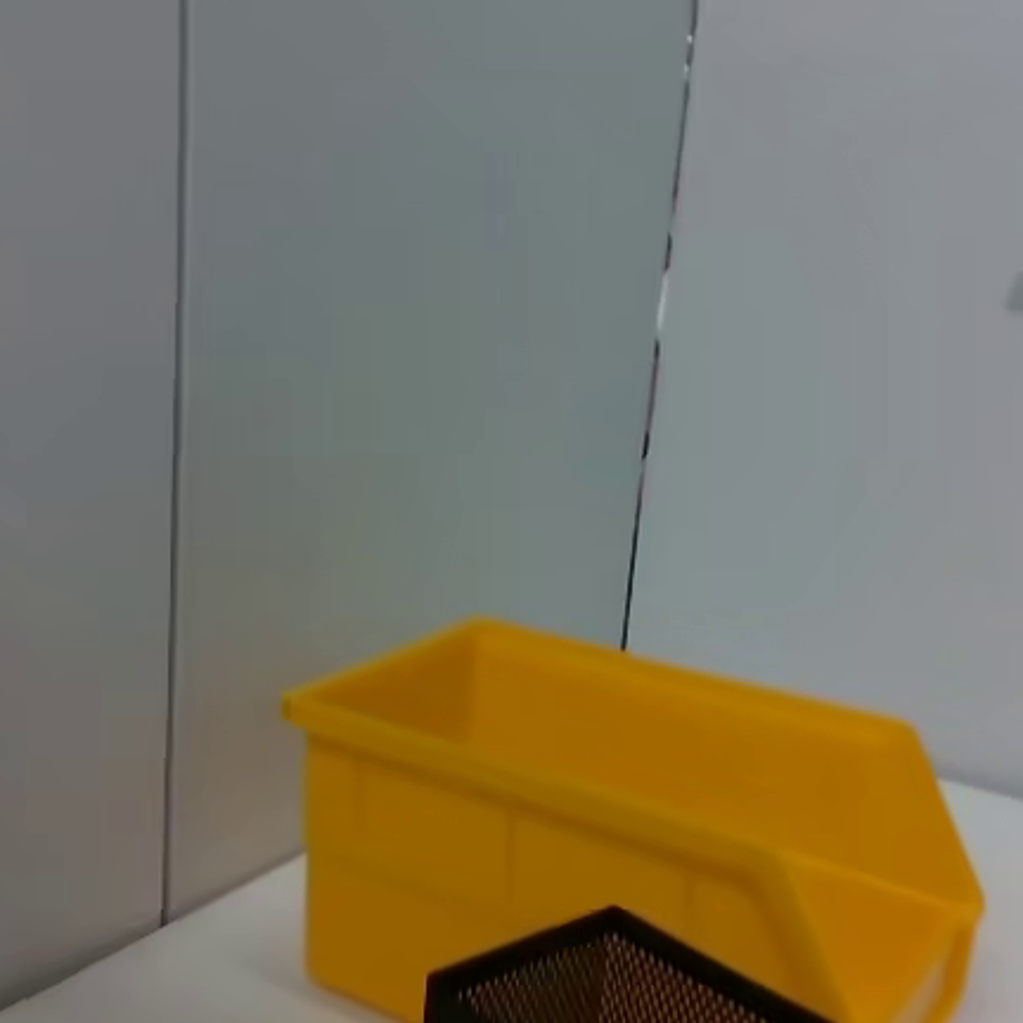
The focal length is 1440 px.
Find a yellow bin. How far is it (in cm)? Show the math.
Position in the image: (510, 782)
Endpoints: (308, 789), (970, 955)
Apparent span = √((970 − 308)² + (955 − 789)²) = 682 px
Real span ≈ 23.9 cm
Depth = focal length × real span / apparent span = 1440 × 23.9 / 682 = 50.5 cm
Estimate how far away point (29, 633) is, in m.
0.505
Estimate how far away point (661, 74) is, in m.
0.803
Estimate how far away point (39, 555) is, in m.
0.500
